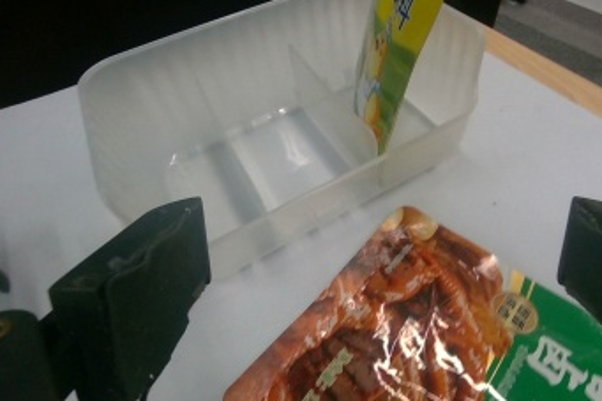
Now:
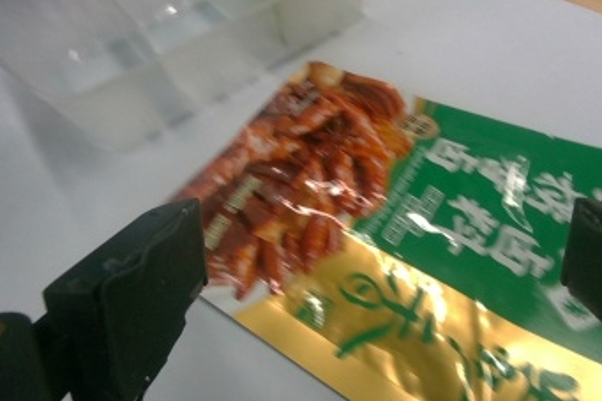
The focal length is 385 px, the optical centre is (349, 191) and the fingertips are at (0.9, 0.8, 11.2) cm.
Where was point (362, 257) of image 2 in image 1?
out of view
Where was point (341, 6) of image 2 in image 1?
[441, 148]
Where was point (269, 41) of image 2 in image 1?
[368, 185]
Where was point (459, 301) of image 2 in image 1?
out of view
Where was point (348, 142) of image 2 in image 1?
[443, 323]
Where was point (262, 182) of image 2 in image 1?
[352, 356]
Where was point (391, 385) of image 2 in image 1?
out of view
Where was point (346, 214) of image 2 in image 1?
out of view
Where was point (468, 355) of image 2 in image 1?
out of view
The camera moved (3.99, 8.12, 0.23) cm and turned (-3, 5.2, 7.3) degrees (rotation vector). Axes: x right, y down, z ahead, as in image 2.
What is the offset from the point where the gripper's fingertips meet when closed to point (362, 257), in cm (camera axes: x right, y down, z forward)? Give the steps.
In image 1: out of view, so can't triangulate
Depth by eye: about 17.3 cm
Right of the camera = (x - centre x) * depth / focal length = (362 - 349) * 17.3 / 385 = 0.6 cm
Down from the camera = (y - centre y) * depth / focal length = (257 - 191) * 17.3 / 385 = 3.0 cm
Offset = (right, down, depth) - fingertips = (0.6, 3.0, 17.3) - (0.9, 0.8, 11.2) = (-0.3, 2.2, 6.1) cm
Would closing now pinch that exact spot? no
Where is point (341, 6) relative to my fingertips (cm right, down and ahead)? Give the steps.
In image 1: (441, 148)
Lens distortion: small
Without the rotation = (441, 148) rotated by (3, -5.2, -7.3) degrees = (398, 119)
Shift in y = 119 - 6 = 113 px
Pixels from centre = 119 - 191 = -72 px
Depth = (focal length * move down - pixels from centre * move ahead) / shift = (385 * 8.12 - (-72) * 0.23) / 113 = (3126.2 - (-16.56)) / 113 = 3142.76 / 113 = 27.8 cm
Right of the camera = (x - centre x) * depth / focal length = (341 - 349) * 27.8 / 385 = -0.6 cm
Down from the camera = (y - centre y) * depth / focal length = (6 - 191) * 27.8 / 385 = -13.4 cm
Offset = (right, down, depth) - fingertips = (-0.6, -13.4, 27.8) - (0.9, 0.8, 11.2) = (-1.5, -14.2, 16.6) cm
Would closing now pinch that exact spot? no
